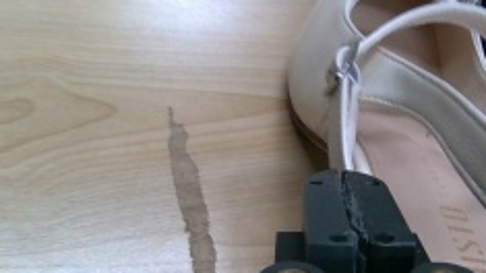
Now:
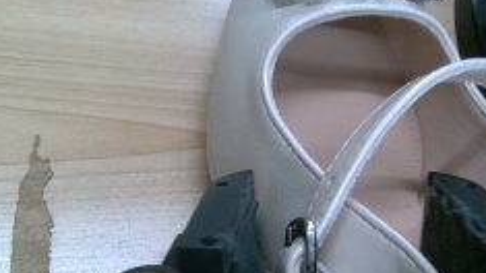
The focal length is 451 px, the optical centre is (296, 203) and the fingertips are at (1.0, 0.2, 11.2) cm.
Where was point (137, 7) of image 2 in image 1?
[214, 7]
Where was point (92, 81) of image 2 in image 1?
[196, 65]
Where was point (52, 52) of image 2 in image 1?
[163, 45]
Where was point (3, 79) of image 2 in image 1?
[135, 67]
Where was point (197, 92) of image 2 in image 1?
[275, 69]
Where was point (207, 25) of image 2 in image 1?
[274, 18]
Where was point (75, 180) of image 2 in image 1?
[204, 138]
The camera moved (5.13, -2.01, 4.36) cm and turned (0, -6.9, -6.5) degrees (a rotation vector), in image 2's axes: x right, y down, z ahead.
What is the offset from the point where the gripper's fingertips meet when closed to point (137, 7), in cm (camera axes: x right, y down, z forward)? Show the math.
Match in image 1: (214, 7)
Lens distortion: small
With the camera's turn undone = (214, 7) rotated by (0, 6.9, 6.5) degrees = (291, 4)
Disparity in x = 291 - 137 = 154 px
Pixels from centre = 291 - 296 = -5 px
Depth = (focal length * move right - pixels from centre * move ahead) / disparity = (451 * 5.13 - (-5) * 4.36) / 154 = (2313.63 - (-21.8)) / 154 = 2335.43 / 154 = 15.2 cm
Right of the camera = (x - centre x) * depth / focal length = (137 - 296) * 15.2 / 451 = -5.4 cm
Down from the camera = (y - centre y) * depth / focal length = (7 - 203) * 15.2 / 451 = -6.6 cm
From the fingertips = (right, down, depth) - fingertips = (-5.4, -6.6, 15.2) - (1.0, 0.2, 11.2) = (-6.4, -6.8, 4.0) cm
Would the fingertips close on that exact spot? no
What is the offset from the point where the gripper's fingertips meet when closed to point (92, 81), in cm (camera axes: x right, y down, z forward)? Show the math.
Match in image 1: (196, 65)
Lens distortion: small
With the camera's turn undone = (196, 65) rotated by (0, 6.9, 6.5) degrees = (268, 60)
Disparity in x = 268 - 92 = 176 px
Pixels from centre = 268 - 296 = -28 px
Depth = (focal length * move right - pixels from centre * move ahead) / disparity = (451 * 5.13 - (-28) * 4.36) / 176 = (2313.63 - (-122.08)) / 176 = 2435.71 / 176 = 13.8 cm
Right of the camera = (x - centre x) * depth / focal length = (92 - 296) * 13.8 / 451 = -6.2 cm
Down from the camera = (y - centre y) * depth / focal length = (81 - 203) * 13.8 / 451 = -3.7 cm
From the fingertips = (right, down, depth) - fingertips = (-6.2, -3.7, 13.8) - (1.0, 0.2, 11.2) = (-7.2, -3.9, 2.6) cm
Would the fingertips close on that exact spot? no
